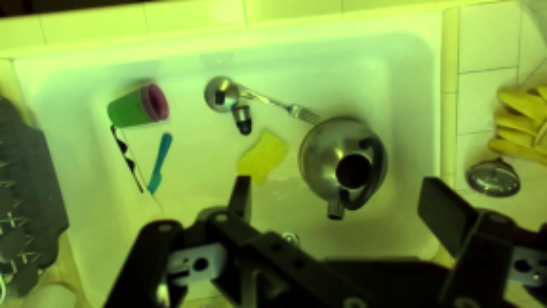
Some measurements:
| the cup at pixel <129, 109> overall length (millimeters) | 91 |
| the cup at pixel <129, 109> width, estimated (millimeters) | 50 |
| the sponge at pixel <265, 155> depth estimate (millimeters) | 539 |
